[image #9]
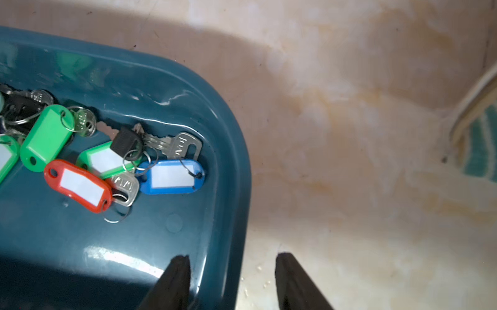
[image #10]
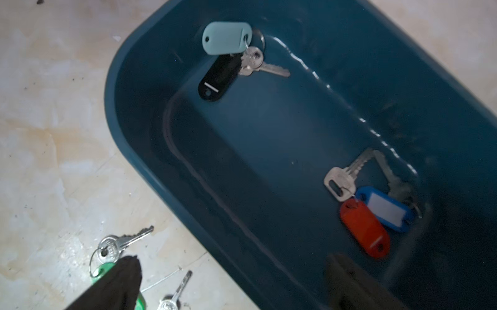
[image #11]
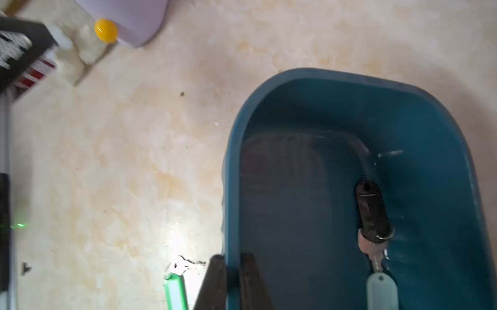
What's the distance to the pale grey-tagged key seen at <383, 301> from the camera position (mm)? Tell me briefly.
Roughly 186mm.
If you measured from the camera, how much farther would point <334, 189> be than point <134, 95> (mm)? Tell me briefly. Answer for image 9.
By about 30mm.
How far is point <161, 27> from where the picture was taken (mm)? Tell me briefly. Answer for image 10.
Looks like 122mm.
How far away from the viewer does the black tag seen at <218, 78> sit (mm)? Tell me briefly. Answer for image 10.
It's roughly 176mm from the lens.
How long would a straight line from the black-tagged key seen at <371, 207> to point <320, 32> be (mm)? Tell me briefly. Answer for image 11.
I get 202mm.
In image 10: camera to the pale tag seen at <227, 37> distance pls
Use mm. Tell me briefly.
Around 164mm.
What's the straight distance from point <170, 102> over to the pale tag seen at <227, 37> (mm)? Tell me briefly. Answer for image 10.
Close to 67mm.
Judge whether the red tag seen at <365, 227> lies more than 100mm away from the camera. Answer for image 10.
yes
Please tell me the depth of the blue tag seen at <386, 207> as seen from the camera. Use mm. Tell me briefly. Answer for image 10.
About 184mm.
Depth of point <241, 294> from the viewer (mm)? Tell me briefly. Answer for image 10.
Maybe 163mm.
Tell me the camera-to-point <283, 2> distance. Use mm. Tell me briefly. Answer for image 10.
The camera is 168mm from point <283, 2>.
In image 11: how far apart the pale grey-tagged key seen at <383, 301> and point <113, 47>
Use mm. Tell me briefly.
About 513mm.
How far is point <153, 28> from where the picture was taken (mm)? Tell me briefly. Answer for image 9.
The depth is 147mm.
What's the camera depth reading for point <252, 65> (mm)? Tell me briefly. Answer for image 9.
Roughly 153mm from the viewpoint.
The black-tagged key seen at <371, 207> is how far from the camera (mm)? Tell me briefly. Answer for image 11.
192mm, roughly.
